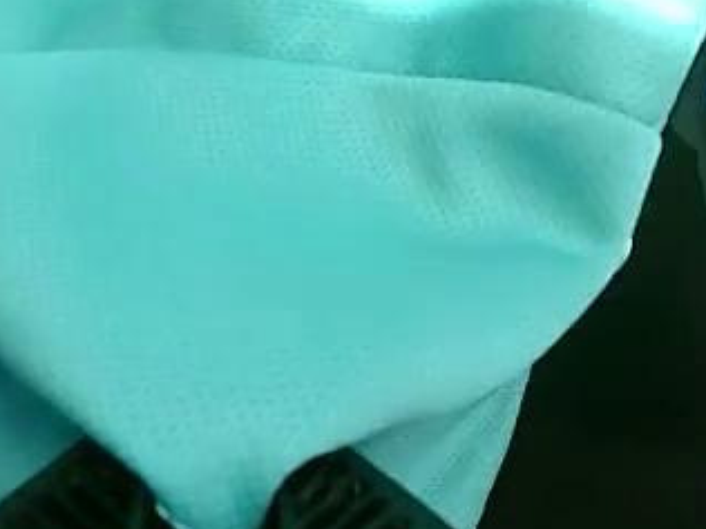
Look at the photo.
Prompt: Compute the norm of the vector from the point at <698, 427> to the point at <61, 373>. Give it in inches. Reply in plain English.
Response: They're about 6.5 in apart.

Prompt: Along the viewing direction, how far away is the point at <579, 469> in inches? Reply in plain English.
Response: 9.3 in.

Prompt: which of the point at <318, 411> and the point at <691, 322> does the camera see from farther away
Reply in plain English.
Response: That's the point at <691, 322>.

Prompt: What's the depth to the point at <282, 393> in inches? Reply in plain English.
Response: 4.8 in from the camera.

